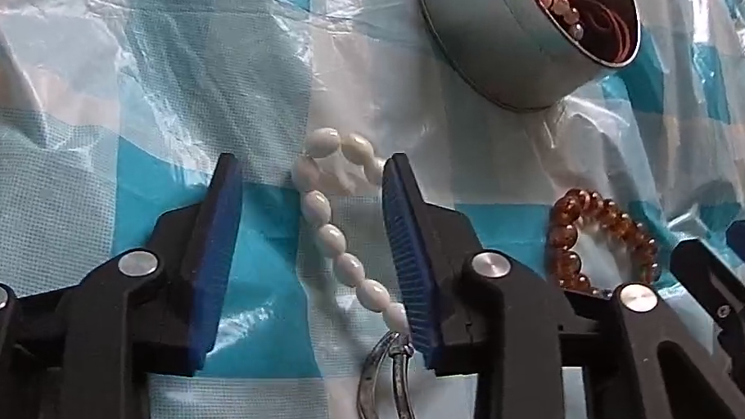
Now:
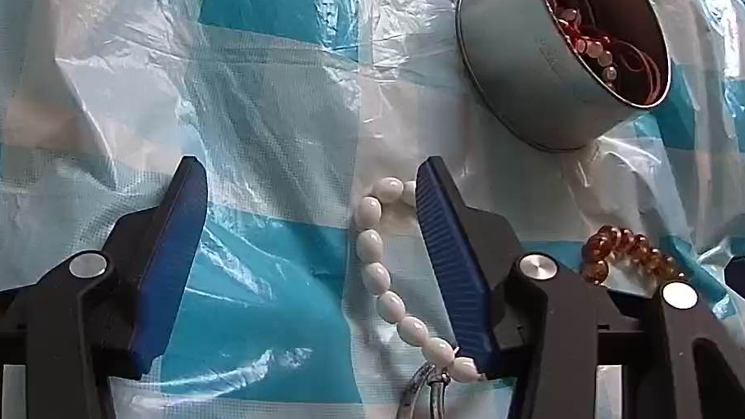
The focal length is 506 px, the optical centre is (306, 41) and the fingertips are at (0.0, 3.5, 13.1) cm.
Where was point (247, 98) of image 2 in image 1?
[191, 49]
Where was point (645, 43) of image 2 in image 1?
[613, 2]
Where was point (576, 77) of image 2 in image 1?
[543, 31]
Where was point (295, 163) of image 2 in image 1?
[241, 118]
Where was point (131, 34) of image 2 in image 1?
out of view
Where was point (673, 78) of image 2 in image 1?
[642, 39]
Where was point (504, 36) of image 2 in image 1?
out of view
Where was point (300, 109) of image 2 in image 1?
[246, 60]
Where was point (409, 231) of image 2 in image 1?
[365, 189]
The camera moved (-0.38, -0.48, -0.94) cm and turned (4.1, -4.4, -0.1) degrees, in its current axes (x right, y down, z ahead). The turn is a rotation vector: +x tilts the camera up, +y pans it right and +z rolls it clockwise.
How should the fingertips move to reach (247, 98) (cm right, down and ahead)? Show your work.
Same point in image 1: (191, 49)
Lens distortion: too large to triangulate
Depth ≈ 15.0 cm
Right of the camera = (x − centre x) × depth / focal length = (247 − 306) × 15.0 / 506 = -1.7 cm
Down from the camera = (y − centre y) × depth / focal length = (98 − 41) × 15.0 / 506 = 1.7 cm
Offset = (right, down, depth) − fingertips = (-1.7, 1.7, 15.0) − (0.0, 3.5, 13.1) = (-1.7, -1.8, 1.9) cm
Would closing now pinch that exact spot? no
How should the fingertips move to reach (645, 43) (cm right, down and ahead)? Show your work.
Same point in image 1: (613, 2)
Lens distortion: too large to triangulate
Depth ≈ 20.7 cm
Right of the camera ≈ 16.6 cm
Down from the camera ≈ 0.1 cm
Offset = (right, down, depth) − fingertips = (16.6, 0.1, 20.7) − (0.0, 3.5, 13.1) = (16.6, -3.4, 7.6) cm
Would closing now pinch that exact spot? no
